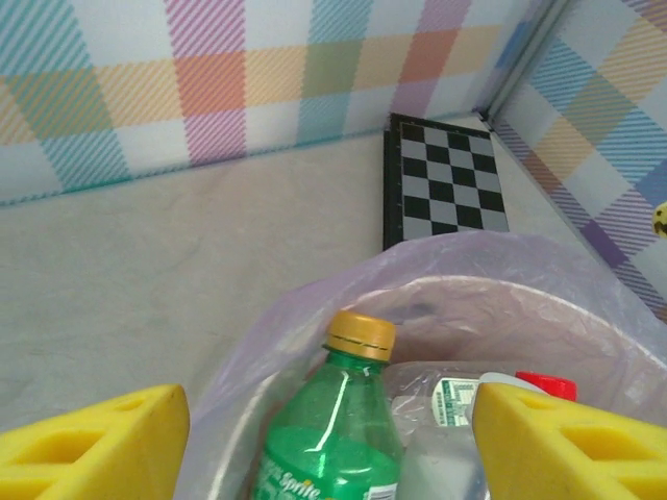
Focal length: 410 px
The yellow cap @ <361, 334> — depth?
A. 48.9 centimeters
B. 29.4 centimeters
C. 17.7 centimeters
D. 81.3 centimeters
C.
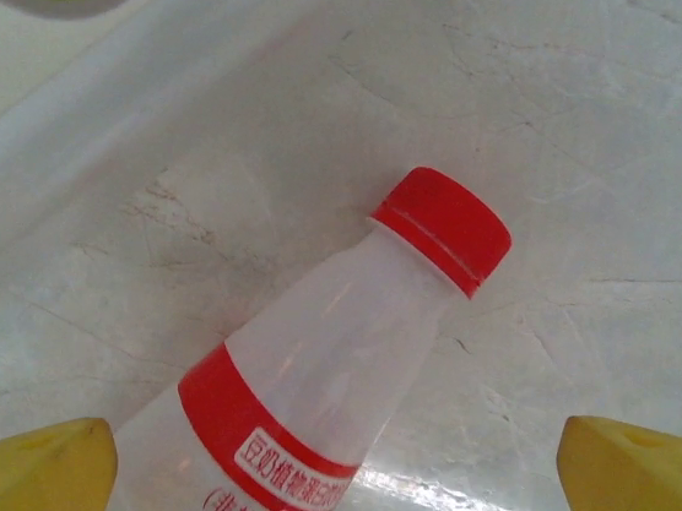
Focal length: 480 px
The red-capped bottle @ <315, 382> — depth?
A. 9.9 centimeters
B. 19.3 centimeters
A.
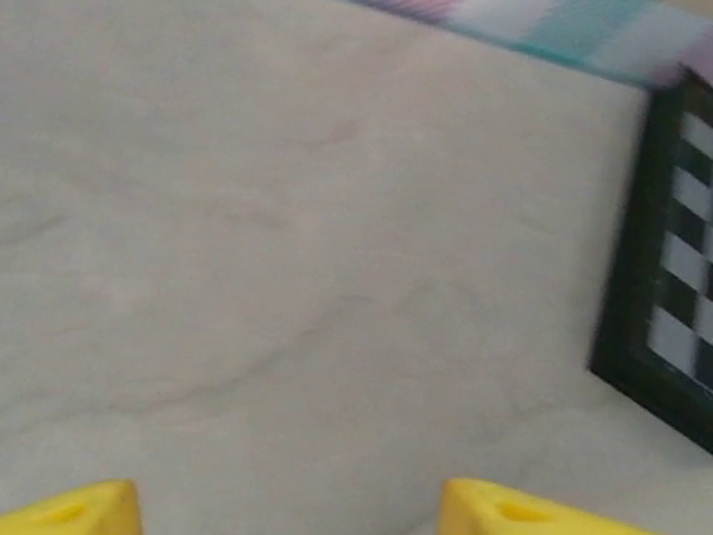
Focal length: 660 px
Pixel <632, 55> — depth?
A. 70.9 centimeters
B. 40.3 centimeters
A.
